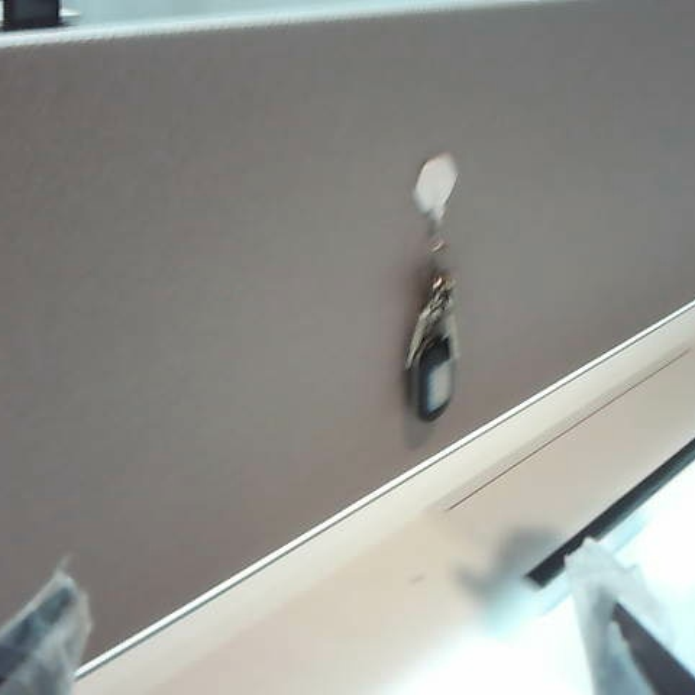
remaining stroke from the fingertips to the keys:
33.1 cm
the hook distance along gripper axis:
32.5 cm
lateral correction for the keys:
right
